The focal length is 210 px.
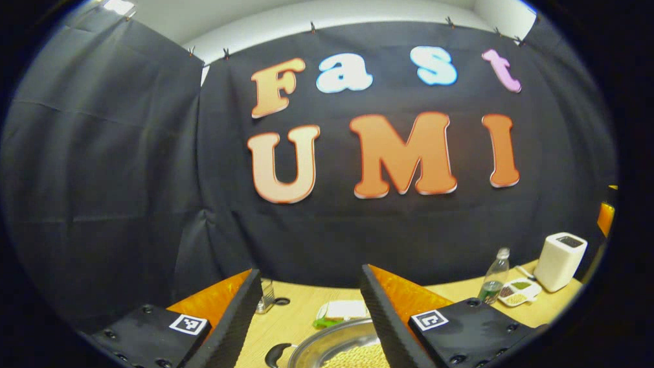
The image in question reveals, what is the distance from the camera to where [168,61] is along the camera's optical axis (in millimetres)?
637

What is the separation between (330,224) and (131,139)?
80.4cm

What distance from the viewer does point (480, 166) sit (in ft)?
1.80

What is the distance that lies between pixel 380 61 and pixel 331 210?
68.0 cm

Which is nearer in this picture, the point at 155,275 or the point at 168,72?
the point at 155,275

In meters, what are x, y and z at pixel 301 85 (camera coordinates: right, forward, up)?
(-0.094, 0.746, 0.453)

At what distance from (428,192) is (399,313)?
59.5 centimetres

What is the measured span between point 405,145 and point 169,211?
86.8 cm

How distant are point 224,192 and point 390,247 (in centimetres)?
68.2

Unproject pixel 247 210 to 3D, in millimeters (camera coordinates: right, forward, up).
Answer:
(-316, 775, -122)

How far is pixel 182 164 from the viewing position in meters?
0.70

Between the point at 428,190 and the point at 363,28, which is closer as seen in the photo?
the point at 428,190

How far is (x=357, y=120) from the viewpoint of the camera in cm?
67.2

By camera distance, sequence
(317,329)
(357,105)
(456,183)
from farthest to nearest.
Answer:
(357,105) > (456,183) > (317,329)

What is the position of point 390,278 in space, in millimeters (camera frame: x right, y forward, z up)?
(42, 117, -69)

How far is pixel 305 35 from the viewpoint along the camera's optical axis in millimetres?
778

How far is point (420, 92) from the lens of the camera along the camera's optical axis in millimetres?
617

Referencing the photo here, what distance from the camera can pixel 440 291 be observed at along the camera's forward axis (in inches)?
19.96

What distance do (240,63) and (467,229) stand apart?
4.289ft

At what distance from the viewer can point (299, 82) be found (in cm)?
74.9

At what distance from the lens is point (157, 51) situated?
0.55m

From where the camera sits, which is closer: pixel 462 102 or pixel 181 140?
pixel 462 102

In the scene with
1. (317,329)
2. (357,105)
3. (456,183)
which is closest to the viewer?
(317,329)
